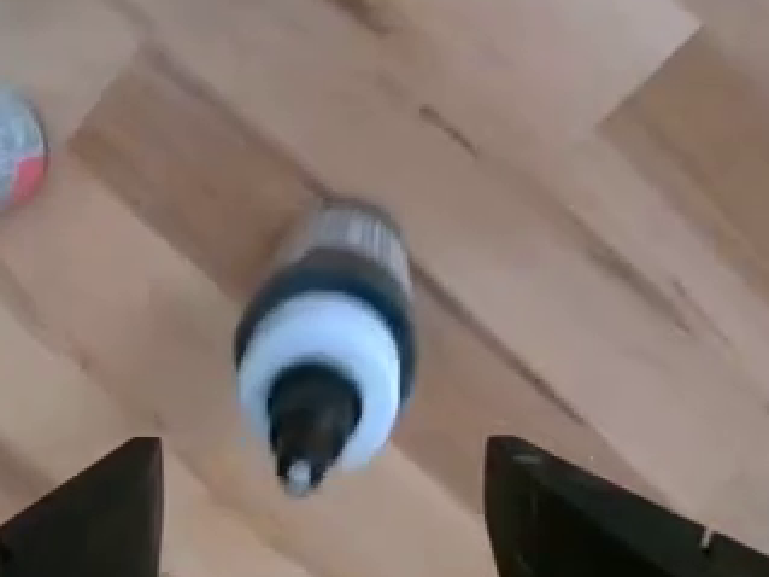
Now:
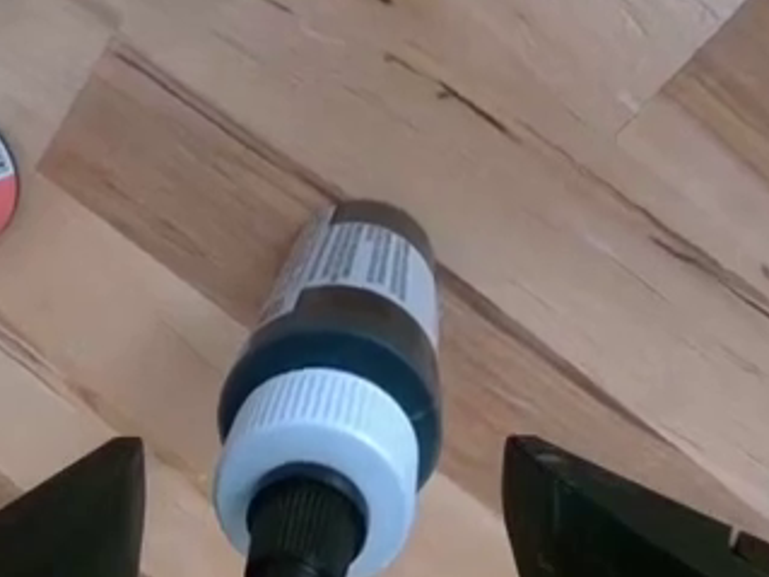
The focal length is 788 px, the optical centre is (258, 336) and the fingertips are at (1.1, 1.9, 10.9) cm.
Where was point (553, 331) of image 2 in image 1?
[502, 325]
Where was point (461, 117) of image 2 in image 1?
[436, 133]
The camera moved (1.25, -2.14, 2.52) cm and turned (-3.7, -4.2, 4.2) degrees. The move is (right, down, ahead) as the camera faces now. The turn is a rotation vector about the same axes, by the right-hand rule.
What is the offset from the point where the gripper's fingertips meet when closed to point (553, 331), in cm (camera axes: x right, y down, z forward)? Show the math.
Same point in image 1: (502, 325)
Lens distortion: small
With the camera's turn undone = (502, 325) rotated by (3.7, 4.2, -4.2) degrees = (565, 252)
Disparity in y = 252 - 331 = -79 px
Pixels from centre = 252 - 336 = -84 px
Depth = (focal length * move down - pixels from centre * move ahead) / disparity = (788 * (-2.14) - (-84) * 2.52) / (-79) = (-1686.32 - (-211.68)) / (-79) = -1474.64 / (-79) = 18.7 cm
Right of the camera = (x - centre x) * depth / focal length = (553 - 258) * 18.7 / 788 = 7.0 cm
Down from the camera = (y - centre y) * depth / focal length = (331 - 336) * 18.7 / 788 = -0.1 cm
Offset = (right, down, depth) - fingertips = (7.0, -0.1, 18.7) - (1.1, 1.9, 10.9) = (5.9, -2.0, 7.8) cm
Between the fingers? no
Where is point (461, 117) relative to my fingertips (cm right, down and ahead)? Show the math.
Same point in image 1: (436, 133)
Lens distortion: small
With the camera's turn undone = (436, 133) rotated by (3.7, 4.2, -4.2) degrees = (484, 58)
Disparity in y = 58 - 117 = -59 px
Pixels from centre = 58 - 336 = -278 px
Depth = (focal length * move down - pixels from centre * move ahead) / disparity = (788 * (-2.14) - (-278) * 2.52) / (-59) = (-1686.32 - (-700.56)) / (-59) = -985.76 / (-59) = 16.7 cm
Right of the camera = (x - centre x) * depth / focal length = (461 - 258) * 16.7 / 788 = 4.3 cm
Down from the camera = (y - centre y) * depth / focal length = (117 - 336) * 16.7 / 788 = -4.6 cm
Offset = (right, down, depth) - fingertips = (4.3, -4.6, 16.7) - (1.1, 1.9, 10.9) = (3.2, -6.5, 5.8) cm
Between the fingers? no
